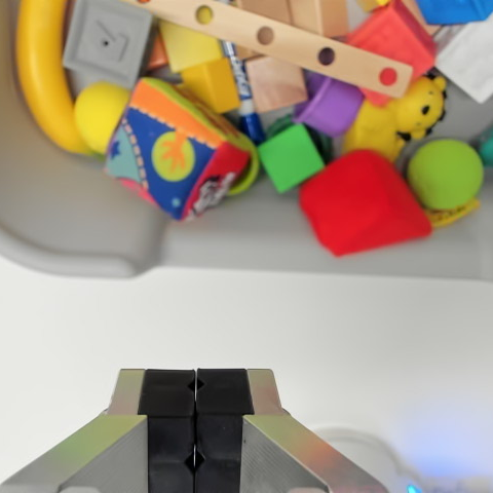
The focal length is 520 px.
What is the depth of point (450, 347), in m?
0.554
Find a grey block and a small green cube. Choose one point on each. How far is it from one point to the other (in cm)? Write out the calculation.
Grey block: pixel (108, 39), depth ≈ 38.5 cm
Small green cube: pixel (291, 155), depth ≈ 45.1 cm
Gap in the image plane ≈ 16.2 cm
Depth gap = 45.1 − 38.5 = 6.6 cm
Distance = √(gap in the image plane² + depth gap²) = √(16.2² + 6.6²) = 17.5 cm
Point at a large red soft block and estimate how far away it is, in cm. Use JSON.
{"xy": [359, 203], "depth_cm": 42.0}
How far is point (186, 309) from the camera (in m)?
0.538
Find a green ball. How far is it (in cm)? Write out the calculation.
Pixel: (444, 173)
Edge pixels: (445, 139), (445, 210)
Apparent size = 210 − 139 = 71 px
Physical size ≈ 6.0 cm
Distance from the camera = focal length × physical size ÷ apparent size = 520 × 6.0 ÷ 71 = 43.9 cm
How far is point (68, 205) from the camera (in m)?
0.434
